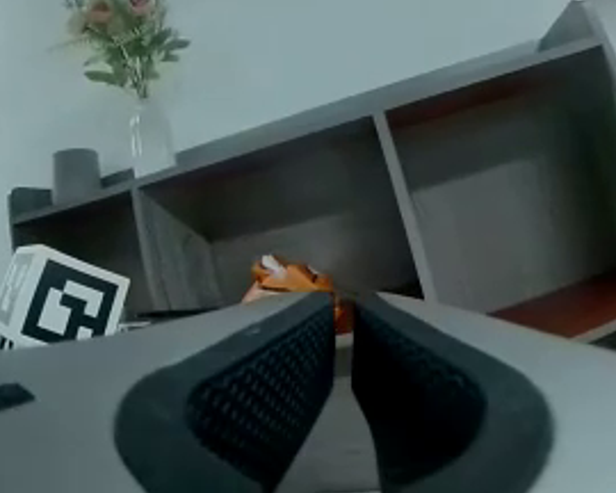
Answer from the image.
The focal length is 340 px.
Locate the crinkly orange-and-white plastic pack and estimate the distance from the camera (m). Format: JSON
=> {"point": [284, 277], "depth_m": 0.367}
